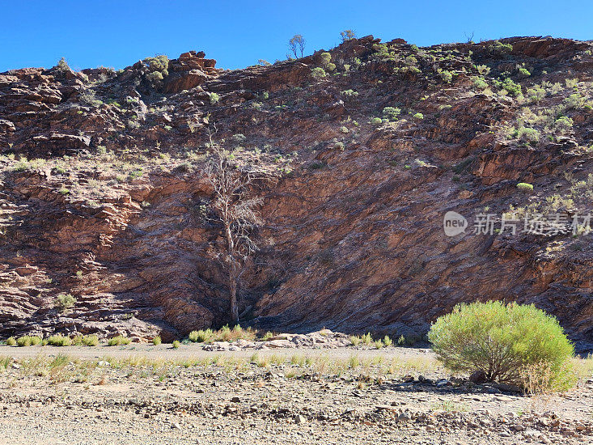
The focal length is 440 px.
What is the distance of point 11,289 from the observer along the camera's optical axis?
19.1m

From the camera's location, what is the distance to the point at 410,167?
23.6 meters

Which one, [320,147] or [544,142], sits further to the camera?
[320,147]

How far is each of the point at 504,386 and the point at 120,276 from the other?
1745cm

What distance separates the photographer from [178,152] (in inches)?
1167

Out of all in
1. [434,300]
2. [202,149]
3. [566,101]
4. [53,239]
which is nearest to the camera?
[434,300]

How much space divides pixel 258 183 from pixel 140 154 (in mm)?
9206

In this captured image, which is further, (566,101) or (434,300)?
(566,101)

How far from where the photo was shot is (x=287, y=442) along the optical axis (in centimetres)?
571

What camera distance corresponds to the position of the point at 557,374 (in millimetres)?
8011

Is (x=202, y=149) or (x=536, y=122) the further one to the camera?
(x=202, y=149)

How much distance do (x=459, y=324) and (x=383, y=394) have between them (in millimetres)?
2310

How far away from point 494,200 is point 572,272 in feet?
18.2

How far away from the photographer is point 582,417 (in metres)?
6.34

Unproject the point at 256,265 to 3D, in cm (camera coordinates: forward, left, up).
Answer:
(2271, 211, -225)

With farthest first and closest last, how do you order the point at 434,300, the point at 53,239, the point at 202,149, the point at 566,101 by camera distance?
the point at 202,149 > the point at 566,101 > the point at 53,239 > the point at 434,300

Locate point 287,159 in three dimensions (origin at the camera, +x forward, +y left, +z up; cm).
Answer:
(2735, 56, 393)

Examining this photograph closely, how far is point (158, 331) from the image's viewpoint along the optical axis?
736 inches

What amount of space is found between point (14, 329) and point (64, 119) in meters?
18.3

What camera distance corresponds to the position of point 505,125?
24.3 m

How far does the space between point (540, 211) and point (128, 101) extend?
28859mm

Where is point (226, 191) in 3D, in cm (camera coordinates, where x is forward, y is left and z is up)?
(2539, 405, 181)

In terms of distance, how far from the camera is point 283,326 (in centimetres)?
1873
